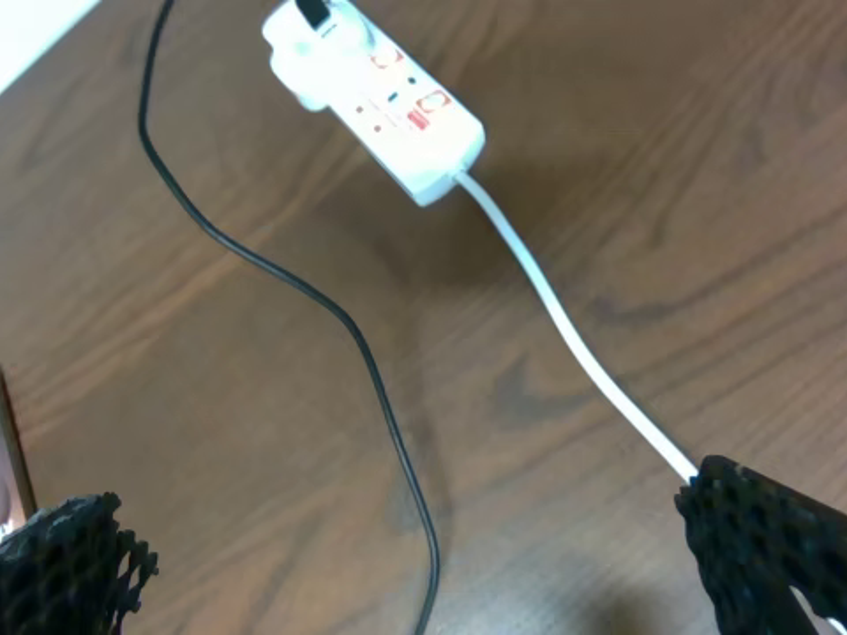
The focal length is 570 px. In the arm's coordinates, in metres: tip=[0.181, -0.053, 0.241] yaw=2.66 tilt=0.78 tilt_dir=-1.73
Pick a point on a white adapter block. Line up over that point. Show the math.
White adapter block: pixel (343, 67)
Going straight down, the gripper lands at: (514, 503)
Offset right in the image ≈ -0.093 m
Offset up in the image ≈ 0.280 m
Image right, in the arm's axes = (cos(yaw), sin(yaw)) = (cos(2.66), sin(2.66)) = (-0.886, 0.463)
Image up, in the arm's axes = (-sin(yaw), cos(yaw)) = (-0.463, -0.886)
Move = offset right · image right + offset up · image up = -0.093 · (-0.886, 0.463) + 0.280 · (-0.463, -0.886) = (-0.047, -0.291) m
New position = tip + move = (0.181, -0.053) + (-0.047, -0.291) = (0.134, -0.344) m
Length of the move = √((-0.047)² + (-0.291)²) = 0.295 m
Lined up to begin with (within 0.02 m)? 0.295 ≥ 0.02, so no
